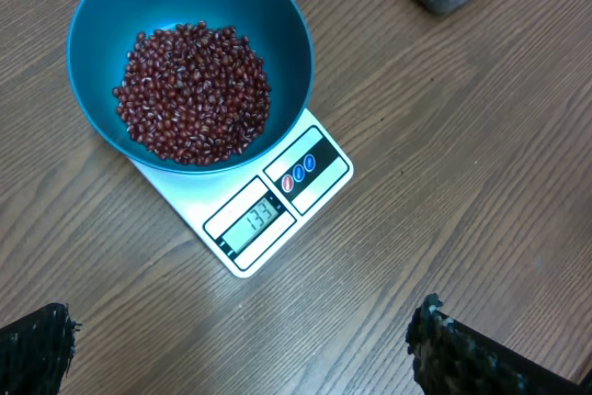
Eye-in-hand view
Should the hand be moved left or right to match up with the bowl @ [103, 44]? Answer in JSON.
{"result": "left"}

Which way is the scale @ [272, 209] from the fingertips, left or right, and how far, in cm? Round it. Answer in JSON. Positive means right.
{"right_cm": 2}

Moving forward 50 cm along where it's aimed, does the hand stay short of the scale @ [272, 209]? Answer in JSON.
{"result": false}

Up-down offset from the TCP line to the bowl @ [103, 44], per the wrist camera, in cm? Round it. Answer in JSON. Count up as positive.
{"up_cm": 6}

Distance from the jaw tips to the bowl @ [103, 44] along the approach axis, in cm? Round it. Answer in JSON.
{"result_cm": 22}

